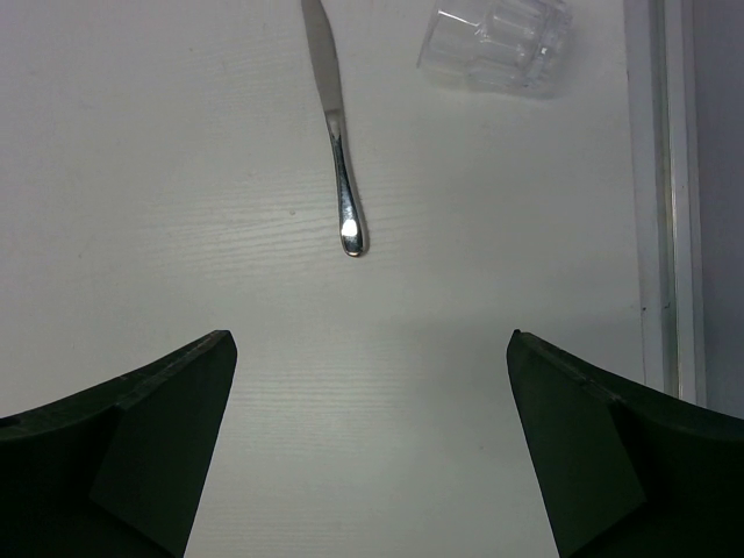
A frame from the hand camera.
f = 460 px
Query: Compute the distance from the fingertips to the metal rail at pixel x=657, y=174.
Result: about 241 millimetres
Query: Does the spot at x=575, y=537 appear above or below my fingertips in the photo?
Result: below
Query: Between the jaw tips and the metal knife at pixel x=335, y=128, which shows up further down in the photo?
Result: the jaw tips
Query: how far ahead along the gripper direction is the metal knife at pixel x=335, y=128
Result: about 192 millimetres
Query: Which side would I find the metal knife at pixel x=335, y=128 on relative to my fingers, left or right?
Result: left
